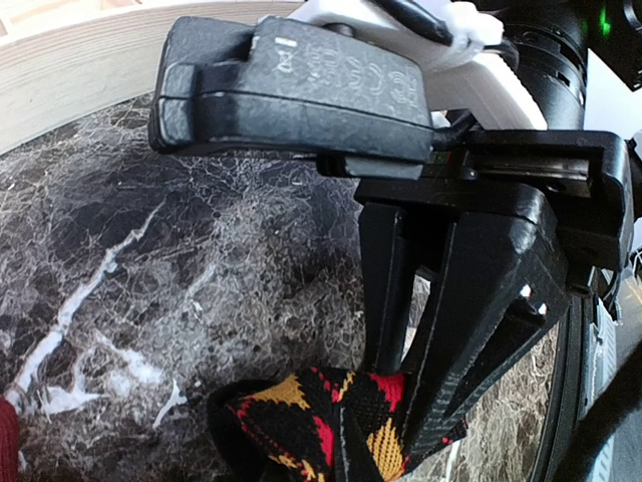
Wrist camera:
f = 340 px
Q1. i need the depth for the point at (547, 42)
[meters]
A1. 0.084 meters

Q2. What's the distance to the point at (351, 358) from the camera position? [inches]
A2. 5.4 inches

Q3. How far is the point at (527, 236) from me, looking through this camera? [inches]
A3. 2.6 inches

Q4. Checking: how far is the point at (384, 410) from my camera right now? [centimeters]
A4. 9.2 centimeters

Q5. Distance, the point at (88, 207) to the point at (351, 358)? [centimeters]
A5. 12.5 centimeters

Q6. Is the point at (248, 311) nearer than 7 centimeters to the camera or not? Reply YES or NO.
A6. NO

